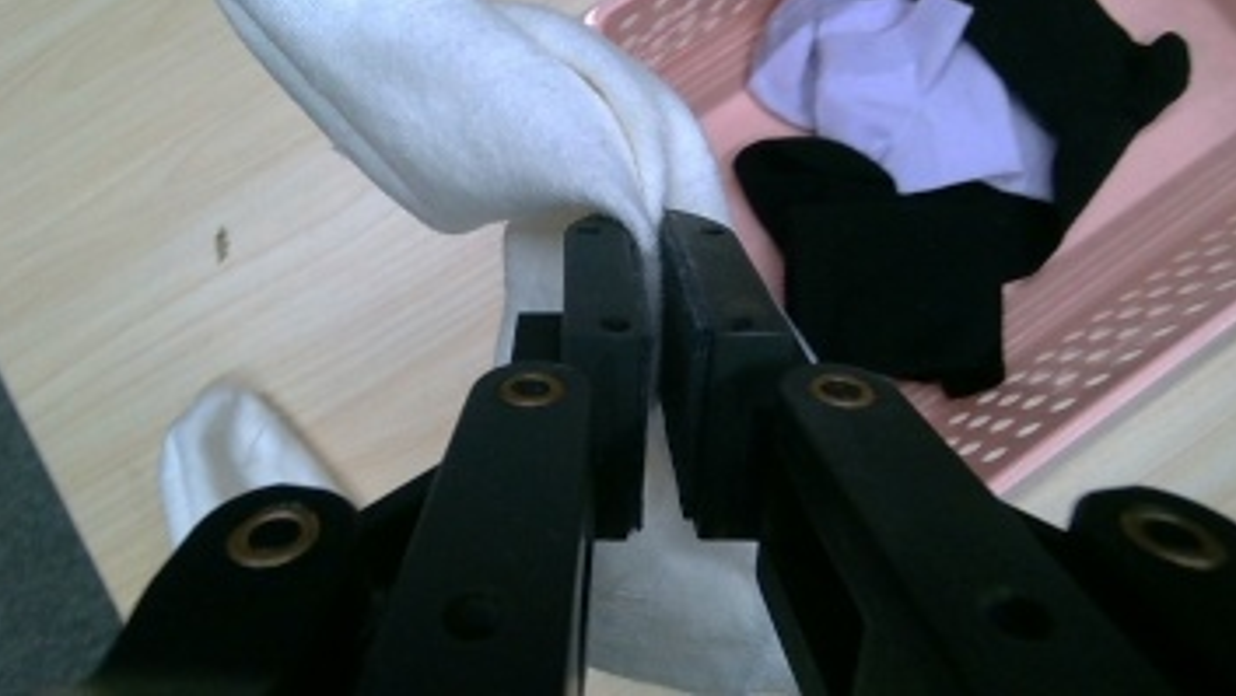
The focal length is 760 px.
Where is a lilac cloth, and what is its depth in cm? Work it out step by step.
Position in the image: (873, 75)
Opposite edges: (783, 5), (1048, 170)
Size in the image = √((1048 − 783)² + (170 − 5)²) = 312 px
Physical size ≈ 13.6 cm
Distance = focal length × physical size / size in the image = 760 × 13.6 / 312 = 33.1 cm
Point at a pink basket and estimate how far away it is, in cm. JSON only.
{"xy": [1202, 232], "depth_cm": 32.5}
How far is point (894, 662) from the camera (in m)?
0.054
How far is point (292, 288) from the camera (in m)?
0.337
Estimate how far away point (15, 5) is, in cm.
35.7
